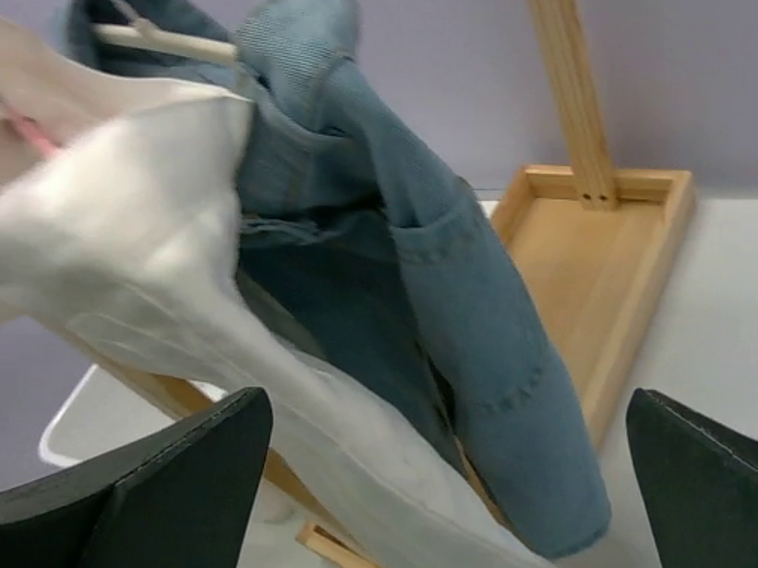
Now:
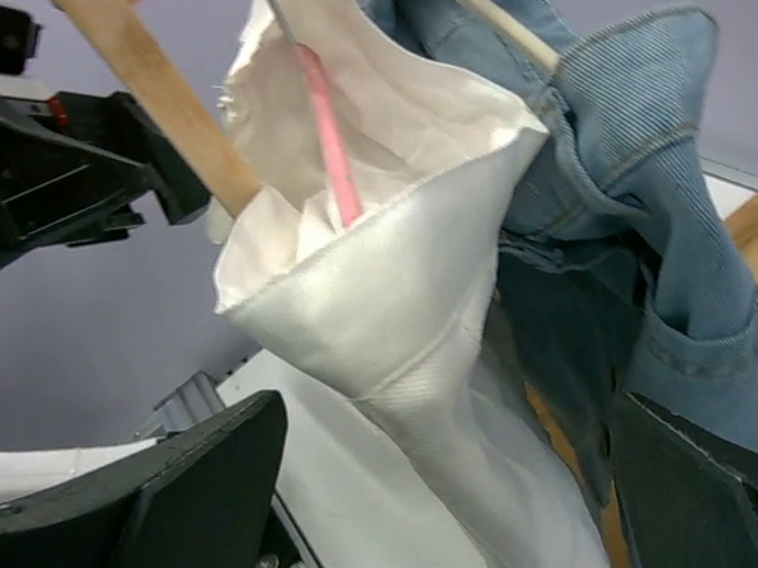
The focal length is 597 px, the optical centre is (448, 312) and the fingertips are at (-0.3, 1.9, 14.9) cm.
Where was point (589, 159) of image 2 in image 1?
[286, 104]
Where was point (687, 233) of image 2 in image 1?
[377, 133]
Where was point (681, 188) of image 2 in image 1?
[357, 98]
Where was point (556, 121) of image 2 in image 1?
[253, 88]
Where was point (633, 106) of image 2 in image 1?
[298, 47]
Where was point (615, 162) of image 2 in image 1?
[302, 95]
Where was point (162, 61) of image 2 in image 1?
out of view
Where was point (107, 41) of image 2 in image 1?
out of view
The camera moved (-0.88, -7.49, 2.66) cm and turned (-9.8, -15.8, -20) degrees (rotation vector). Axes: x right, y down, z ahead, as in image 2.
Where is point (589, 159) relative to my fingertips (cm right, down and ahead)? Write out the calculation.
In image 1: (286, 104)
Lens distortion: small
With the camera's turn undone = (286, 104) rotated by (9.8, 15.8, 20) degrees = (549, -30)
Disparity in y = -30 - 159 = -189 px
Pixels from centre = -30 - 312 = -342 px
Depth = (focal length · move down - pixels from centre · move ahead) / disparity = (597 · (-7.49) - (-342) · 2.66) / (-189) = (-4471.53 - (-909.72)) / (-189) = -3561.81 / (-189) = 18.8 cm
Right of the camera = (x - centre x) · depth / focal length = (589 - 448) · 18.8 / 597 = 4.4 cm
Down from the camera = (y - centre y) · depth / focal length = (159 - 312) · 18.8 / 597 = -4.8 cm
From the fingertips = (right, down, depth) - fingertips = (4.4, -4.8, 18.8) - (-0.3, 1.9, 14.9) = (4.7, -6.7, 3.9) cm
Would the fingertips close on that exact spot? no
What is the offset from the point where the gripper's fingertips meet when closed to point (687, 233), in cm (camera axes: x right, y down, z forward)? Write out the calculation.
In image 1: (377, 133)
Lens distortion: small
With the camera's turn undone = (377, 133) rotated by (9.8, 15.8, 20) degrees = (632, 26)
Disparity in y = 26 - 233 = -207 px
Pixels from centre = 26 - 312 = -286 px
Depth = (focal length · move down - pixels from centre · move ahead) / disparity = (597 · (-7.49) - (-286) · 2.66) / (-207) = (-4471.53 - (-760.76)) / (-207) = -3710.77 / (-207) = 17.9 cm
Right of the camera = (x - centre x) · depth / focal length = (687 - 448) · 17.9 / 597 = 7.2 cm
Down from the camera = (y - centre y) · depth / focal length = (233 - 312) · 17.9 / 597 = -2.4 cm
From the fingertips = (right, down, depth) - fingertips = (7.2, -2.4, 17.9) - (-0.3, 1.9, 14.9) = (7.5, -4.3, 3.0) cm
Would the fingertips close on that exact spot? no
